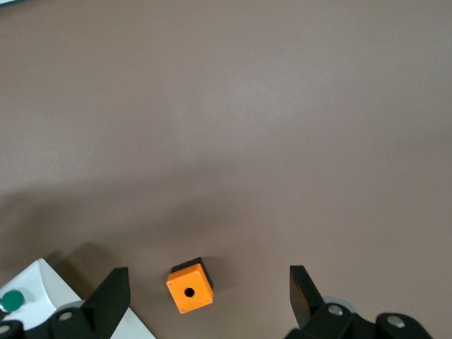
> To put the orange box at <188, 282> where the green cap at <13, 299> is, should it go right or left in the photo?
1: left
2: right
1: left
> Is the orange box at <188, 282> narrow enough to fit between fingers that open to 4cm?
1: Yes
2: No
2: No
